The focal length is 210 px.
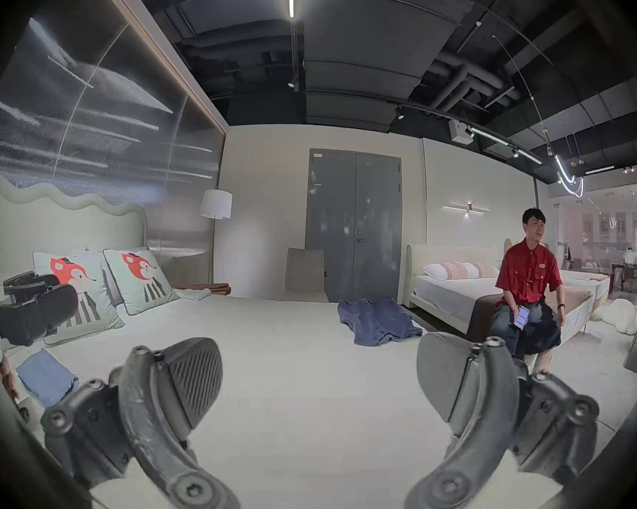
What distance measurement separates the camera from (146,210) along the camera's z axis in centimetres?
139.4

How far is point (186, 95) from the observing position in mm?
1558

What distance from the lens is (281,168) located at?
283.7cm

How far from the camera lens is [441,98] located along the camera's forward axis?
236.3 centimetres

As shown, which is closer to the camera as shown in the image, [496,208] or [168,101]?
[168,101]

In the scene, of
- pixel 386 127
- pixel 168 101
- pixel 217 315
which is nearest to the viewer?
pixel 217 315

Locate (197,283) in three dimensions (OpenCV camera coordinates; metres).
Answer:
(-1.546, 0.386, 2.370)

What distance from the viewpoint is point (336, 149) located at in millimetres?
2860

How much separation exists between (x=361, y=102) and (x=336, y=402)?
118.14 inches

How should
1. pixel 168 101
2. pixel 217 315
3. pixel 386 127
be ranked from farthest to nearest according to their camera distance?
pixel 386 127 > pixel 168 101 > pixel 217 315

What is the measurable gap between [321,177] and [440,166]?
6.707 ft

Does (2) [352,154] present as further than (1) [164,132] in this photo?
Yes

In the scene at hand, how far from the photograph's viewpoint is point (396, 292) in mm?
3030

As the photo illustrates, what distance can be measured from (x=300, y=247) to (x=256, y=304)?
1.719 metres

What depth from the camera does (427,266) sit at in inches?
105.24

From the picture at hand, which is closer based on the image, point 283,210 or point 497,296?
point 497,296

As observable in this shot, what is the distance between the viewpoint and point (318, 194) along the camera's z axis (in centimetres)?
288.2

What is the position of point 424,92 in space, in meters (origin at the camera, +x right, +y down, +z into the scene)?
(1.850, -2.772, 2.544)

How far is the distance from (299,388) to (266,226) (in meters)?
2.569

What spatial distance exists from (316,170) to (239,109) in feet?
5.790

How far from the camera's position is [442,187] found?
2.929 metres

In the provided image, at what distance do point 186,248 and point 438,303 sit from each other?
2.965 metres

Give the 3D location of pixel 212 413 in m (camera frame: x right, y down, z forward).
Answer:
(-0.240, 0.366, 0.345)
